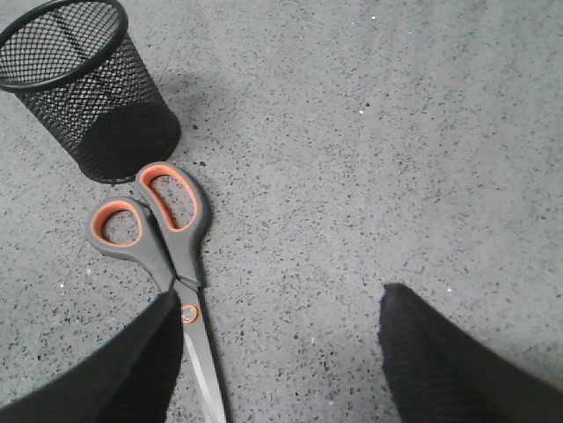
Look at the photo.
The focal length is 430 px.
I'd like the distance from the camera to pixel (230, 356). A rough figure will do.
Approx. 24 cm.

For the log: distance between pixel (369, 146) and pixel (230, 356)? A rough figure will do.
Approx. 17 cm.

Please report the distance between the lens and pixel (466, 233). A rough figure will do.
Approx. 25 cm.

